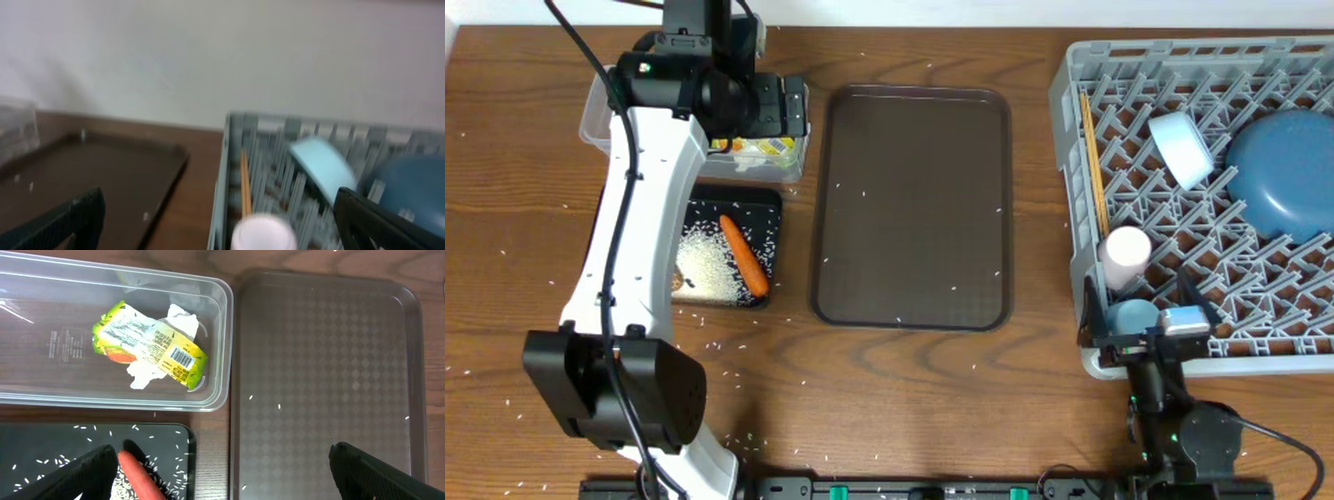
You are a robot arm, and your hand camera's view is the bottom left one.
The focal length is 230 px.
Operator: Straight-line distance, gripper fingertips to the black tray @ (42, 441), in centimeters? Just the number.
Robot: 29.8
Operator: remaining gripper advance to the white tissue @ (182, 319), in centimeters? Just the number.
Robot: 21.8
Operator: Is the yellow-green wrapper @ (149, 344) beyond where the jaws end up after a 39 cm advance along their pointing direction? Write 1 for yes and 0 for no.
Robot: 0
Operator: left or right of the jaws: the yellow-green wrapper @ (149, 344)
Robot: left
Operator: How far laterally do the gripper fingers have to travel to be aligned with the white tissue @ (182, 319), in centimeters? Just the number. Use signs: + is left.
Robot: 5.2
